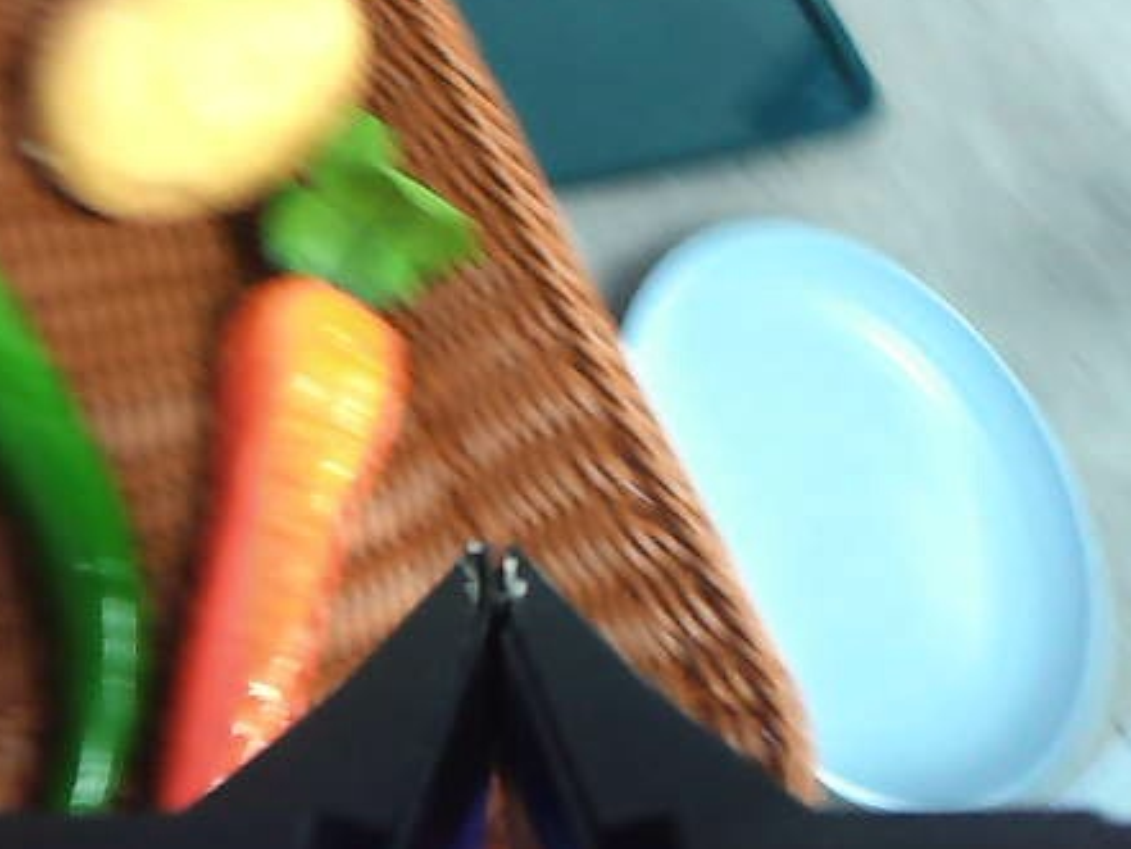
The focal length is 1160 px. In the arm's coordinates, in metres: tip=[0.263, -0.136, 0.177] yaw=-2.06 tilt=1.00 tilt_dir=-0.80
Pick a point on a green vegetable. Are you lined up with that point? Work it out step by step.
Green vegetable: at (357, 224)
Going straight down, the gripper lands at: (179, 839)
Error right in the picture ~ 0.011 m
Error up in the picture ~ 0.134 m
Picture right, in the arm's axes = (cos(yaw), sin(yaw)) = (cos(-2.06), sin(-2.06)) = (-0.470, -0.883)
Picture up, in the arm's axes = (-sin(yaw), cos(yaw)) = (0.883, -0.470)
Move = error right * picture right + error up * picture up = 0.011 * (-0.470, -0.883) + 0.134 * (0.883, -0.470) = (0.113, -0.073) m
Goal = tip + move = (0.263, -0.136) + (0.113, -0.073) = (0.376, -0.209) m
Distance to move = sqrt(0.113**2 + (-0.073)**2) = 0.135 m
Lined up (within 0.02 m)? 0.135 >= 0.02, so no
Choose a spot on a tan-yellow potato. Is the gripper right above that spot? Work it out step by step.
Tan-yellow potato: at (203, 57)
Going straight down, the gripper lands at: (179, 839)
Error right in the picture ~ -0.033 m (as if seen from straight overhead; perspective puts the point's pixel right of the landing spot)
Error up in the picture ~ 0.158 m
Picture right, in the arm's axes = (cos(yaw), sin(yaw)) = (cos(-2.06), sin(-2.06)) = (-0.470, -0.883)
Picture up, in the arm's axes = (-sin(yaw), cos(yaw)) = (0.883, -0.470)
Move = error right * picture right + error up * picture up = -0.033 * (-0.470, -0.883) + 0.158 * (0.883, -0.470) = (0.155, -0.045) m
Goal = tip + move = (0.263, -0.136) + (0.155, -0.045) = (0.418, -0.181) m
Distance to move = sqrt(0.155**2 + (-0.045)**2) = 0.161 m
Lined up (within 0.02 m)? 0.161 >= 0.02, so no
